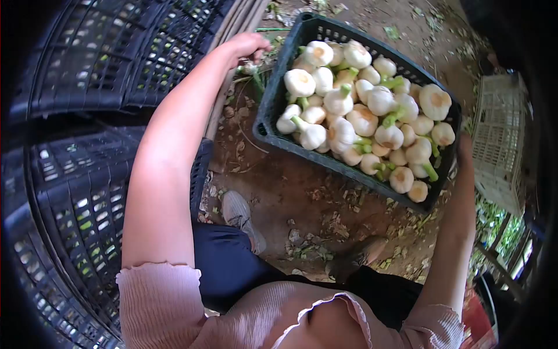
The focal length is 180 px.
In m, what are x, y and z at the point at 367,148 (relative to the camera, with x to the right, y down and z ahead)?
(0.170, -0.061, 0.302)

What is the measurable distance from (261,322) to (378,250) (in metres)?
0.551

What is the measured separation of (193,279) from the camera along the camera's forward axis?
5.23 inches

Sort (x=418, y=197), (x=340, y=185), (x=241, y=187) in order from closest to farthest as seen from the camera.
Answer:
1. (x=418, y=197)
2. (x=340, y=185)
3. (x=241, y=187)

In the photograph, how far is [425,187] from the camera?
29.2 cm

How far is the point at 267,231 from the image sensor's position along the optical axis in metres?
0.623

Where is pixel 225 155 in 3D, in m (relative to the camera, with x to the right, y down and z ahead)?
(-0.156, -0.077, 0.531)

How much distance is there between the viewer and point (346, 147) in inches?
11.77

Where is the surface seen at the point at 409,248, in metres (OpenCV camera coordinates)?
(0.556, 0.285, 0.562)

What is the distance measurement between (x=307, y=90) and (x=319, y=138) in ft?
0.307

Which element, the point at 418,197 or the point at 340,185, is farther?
the point at 340,185

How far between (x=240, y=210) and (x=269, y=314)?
1.353ft

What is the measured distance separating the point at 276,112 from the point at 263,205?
0.330 metres

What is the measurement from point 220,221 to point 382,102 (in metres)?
0.639

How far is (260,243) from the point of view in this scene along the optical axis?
600mm

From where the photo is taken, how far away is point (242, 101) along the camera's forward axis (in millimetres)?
522

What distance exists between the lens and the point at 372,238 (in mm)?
570

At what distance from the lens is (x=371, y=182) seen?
0.994ft

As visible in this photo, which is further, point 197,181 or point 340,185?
point 340,185

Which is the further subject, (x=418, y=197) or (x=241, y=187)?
(x=241, y=187)

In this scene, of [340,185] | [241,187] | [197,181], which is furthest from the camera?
[241,187]

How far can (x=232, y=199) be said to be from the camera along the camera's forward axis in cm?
57.5

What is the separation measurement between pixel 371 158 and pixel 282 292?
0.305 metres
